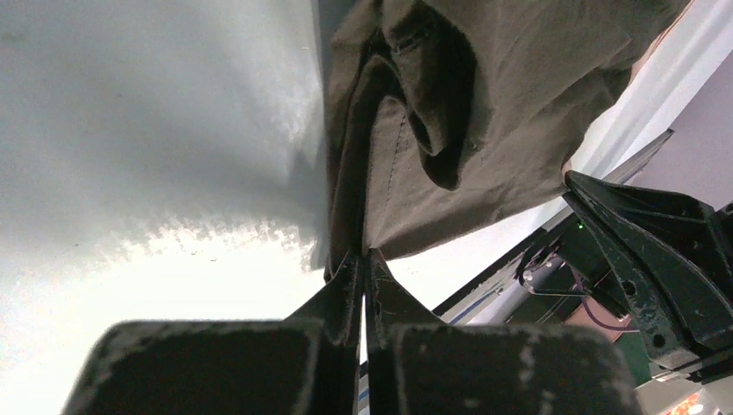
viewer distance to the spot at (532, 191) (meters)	0.233
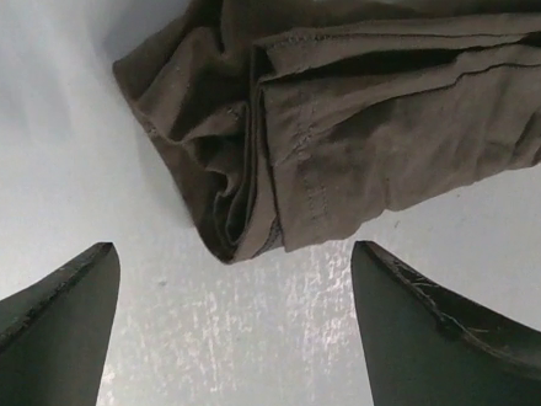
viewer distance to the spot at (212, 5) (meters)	0.157
